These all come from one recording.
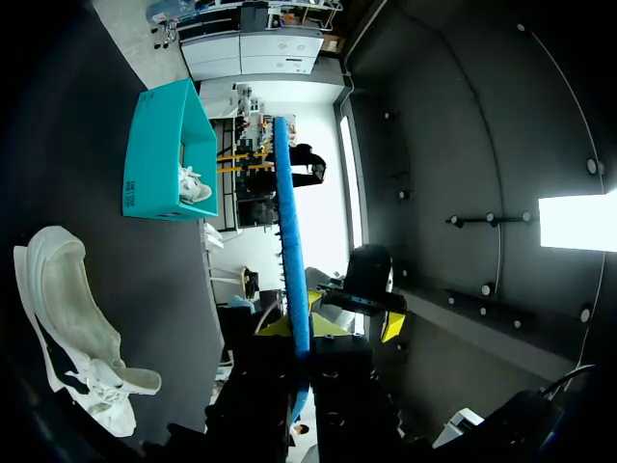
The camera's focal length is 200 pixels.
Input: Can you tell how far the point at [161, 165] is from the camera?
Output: about 29 cm
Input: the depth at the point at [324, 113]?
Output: about 334 cm
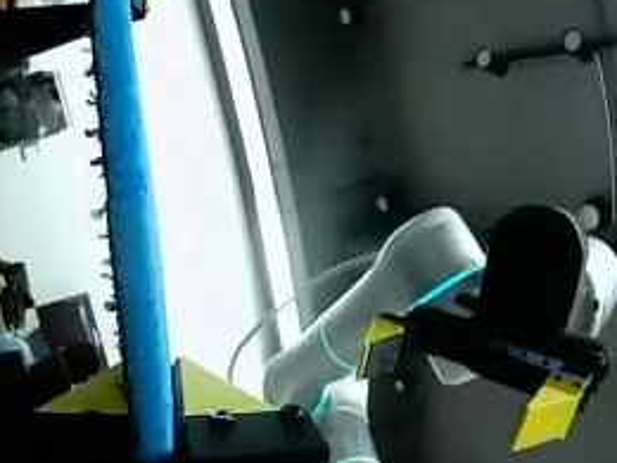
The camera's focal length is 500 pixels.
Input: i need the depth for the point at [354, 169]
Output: about 357 cm
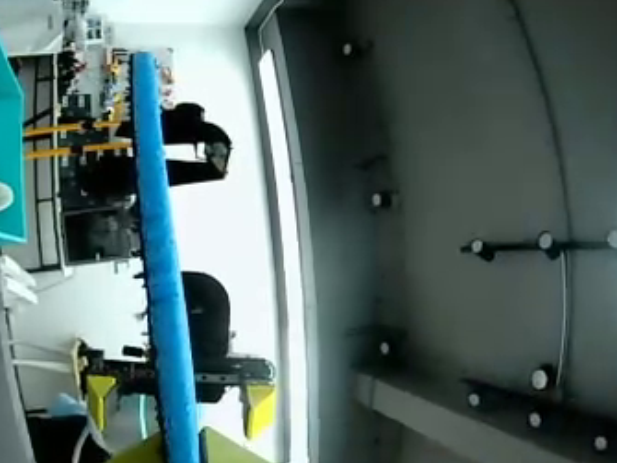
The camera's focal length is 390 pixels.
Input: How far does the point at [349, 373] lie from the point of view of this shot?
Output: about 337 cm
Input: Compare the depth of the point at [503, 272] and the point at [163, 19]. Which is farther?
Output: the point at [163, 19]
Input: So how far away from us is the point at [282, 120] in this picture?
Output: about 316 cm
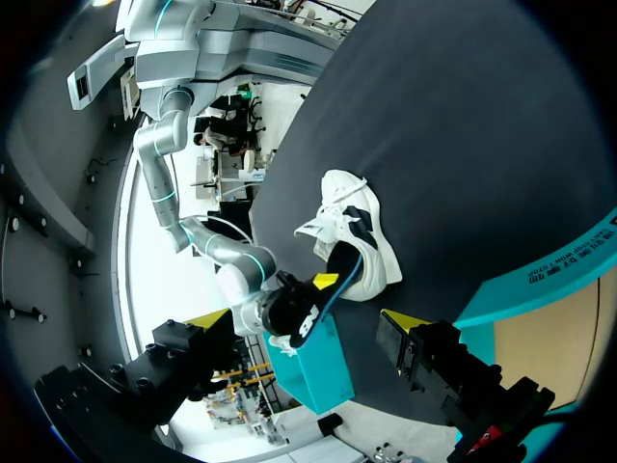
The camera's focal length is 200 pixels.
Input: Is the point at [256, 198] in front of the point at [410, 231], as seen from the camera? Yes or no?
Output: no
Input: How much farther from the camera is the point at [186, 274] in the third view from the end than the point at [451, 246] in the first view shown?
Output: 128 cm
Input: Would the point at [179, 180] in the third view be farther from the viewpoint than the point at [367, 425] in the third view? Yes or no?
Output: no
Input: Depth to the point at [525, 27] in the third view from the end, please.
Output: about 215 cm
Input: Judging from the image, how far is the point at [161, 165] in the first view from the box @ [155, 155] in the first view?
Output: about 3 cm
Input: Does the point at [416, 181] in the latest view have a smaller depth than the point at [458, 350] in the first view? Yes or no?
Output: yes
